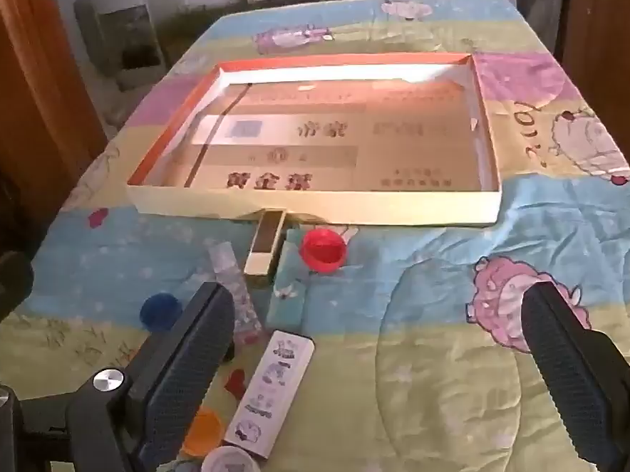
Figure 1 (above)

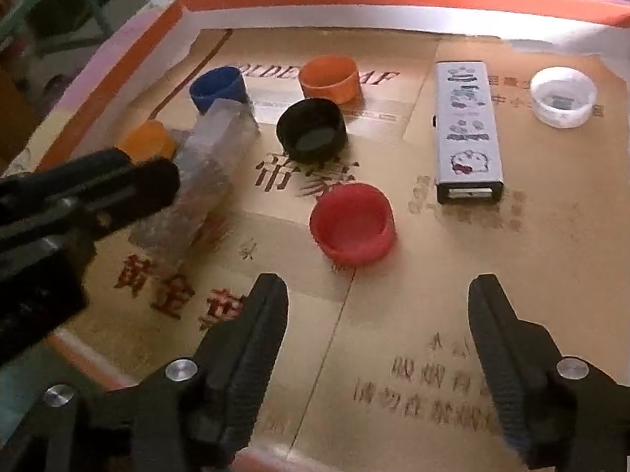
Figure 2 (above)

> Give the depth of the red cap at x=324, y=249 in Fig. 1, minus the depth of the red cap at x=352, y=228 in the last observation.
13 centimetres
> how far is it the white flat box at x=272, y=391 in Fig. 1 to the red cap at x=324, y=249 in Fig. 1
11 centimetres
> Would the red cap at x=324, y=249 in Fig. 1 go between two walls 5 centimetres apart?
yep
